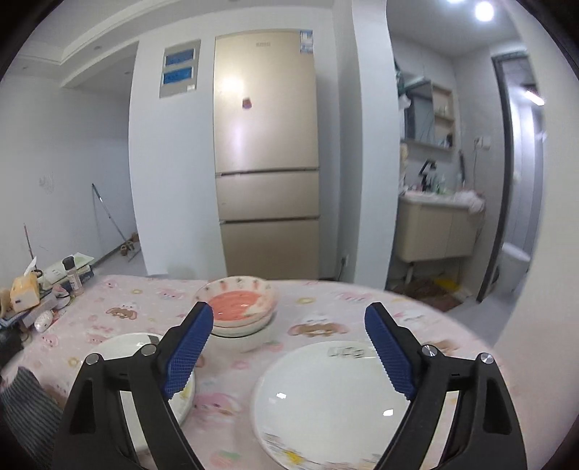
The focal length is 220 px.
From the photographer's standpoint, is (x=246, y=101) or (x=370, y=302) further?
(x=246, y=101)

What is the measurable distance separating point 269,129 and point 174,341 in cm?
105.2

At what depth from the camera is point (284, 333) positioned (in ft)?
1.149

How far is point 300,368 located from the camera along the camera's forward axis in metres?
0.266

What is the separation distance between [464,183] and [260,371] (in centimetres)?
212.5

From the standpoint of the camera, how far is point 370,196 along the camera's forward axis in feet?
3.797

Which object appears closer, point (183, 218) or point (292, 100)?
point (292, 100)

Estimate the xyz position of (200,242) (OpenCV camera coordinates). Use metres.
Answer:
(-0.700, -0.015, 1.660)

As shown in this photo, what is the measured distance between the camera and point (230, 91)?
868 mm

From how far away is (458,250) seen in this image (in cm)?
131.4

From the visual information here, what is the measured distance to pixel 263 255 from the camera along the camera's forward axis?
116.5 centimetres

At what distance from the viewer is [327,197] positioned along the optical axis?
1.595 meters

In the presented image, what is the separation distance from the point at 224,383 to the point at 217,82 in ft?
3.883

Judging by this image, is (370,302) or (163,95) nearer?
(370,302)

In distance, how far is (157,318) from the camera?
36.4 cm

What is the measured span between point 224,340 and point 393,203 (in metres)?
1.198

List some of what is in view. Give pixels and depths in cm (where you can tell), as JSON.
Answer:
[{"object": "bottle", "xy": [72, 277]}, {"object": "round table", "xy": [109, 311], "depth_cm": 35.6}, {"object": "beige fridge", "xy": [266, 152], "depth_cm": 98.8}]

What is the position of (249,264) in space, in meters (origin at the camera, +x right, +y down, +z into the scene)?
(-0.212, 0.110, 1.179)
